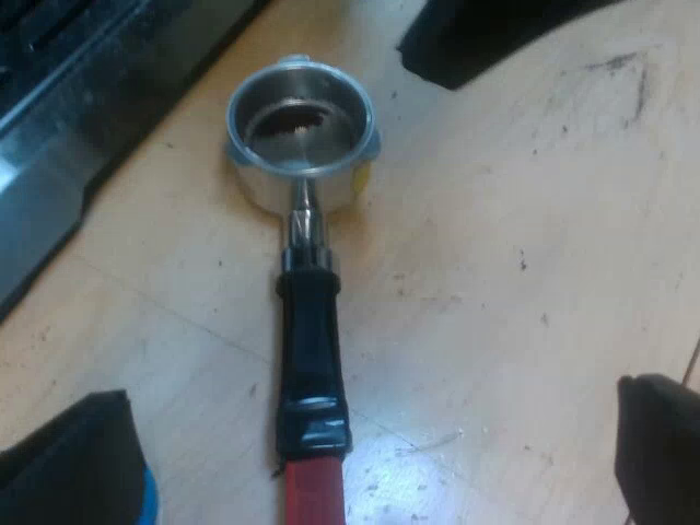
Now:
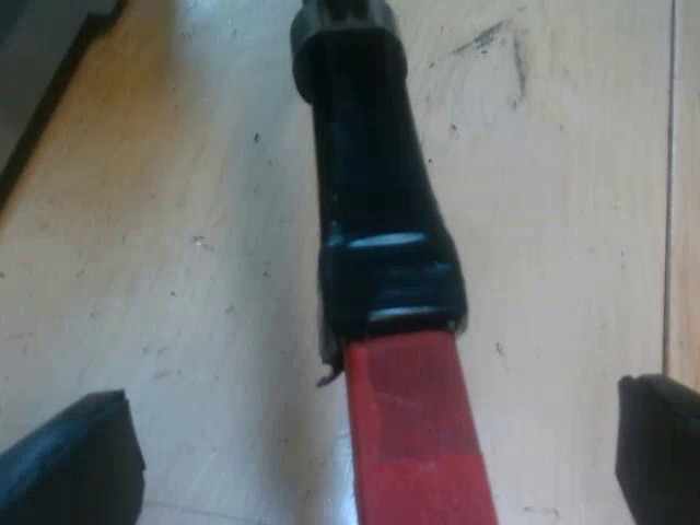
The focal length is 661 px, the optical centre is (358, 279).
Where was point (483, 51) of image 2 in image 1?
[612, 73]
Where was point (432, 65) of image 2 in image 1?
[563, 73]
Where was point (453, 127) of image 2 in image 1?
[564, 129]
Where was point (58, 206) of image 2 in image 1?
[226, 107]
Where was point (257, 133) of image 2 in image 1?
[395, 92]
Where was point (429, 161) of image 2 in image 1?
[534, 152]
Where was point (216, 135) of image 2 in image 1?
[362, 84]
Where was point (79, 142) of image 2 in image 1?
[254, 63]
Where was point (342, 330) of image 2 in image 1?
moved
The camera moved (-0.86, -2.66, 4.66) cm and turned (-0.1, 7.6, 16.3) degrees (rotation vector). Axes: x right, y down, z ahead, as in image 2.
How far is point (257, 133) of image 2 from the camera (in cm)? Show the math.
Match in image 1: (395, 92)
Lens distortion: small
Corrected for the turn = (395, 92) rotated by (0.1, -7.6, -16.3) degrees = (254, 99)
Disparity in y = 99 - 133 = -34 px
Pixels from centre = 99 - 279 = -180 px
Depth = (focal length × move down - pixels from centre × move ahead) / disparity = (661 × (-2.66) - (-180) × 4.66) / (-34) = (-1758.26 - (-838.8)) / (-34) = -919.46 / (-34) = 27.0 cm
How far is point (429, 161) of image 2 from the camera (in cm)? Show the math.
Match in image 1: (534, 152)
Lens distortion: small
Corrected for the turn = (534, 152) rotated by (0.1, -7.6, -16.3) degrees = (402, 123)
Disparity in y = 123 - 161 = -38 px
Pixels from centre = 123 - 279 = -156 px
Depth = (focal length × move down - pixels from centre × move ahead) / disparity = (661 × (-2.66) - (-156) × 4.66) / (-38) = (-1758.26 - (-726.96)) / (-38) = -1031.3 / (-38) = 27.1 cm
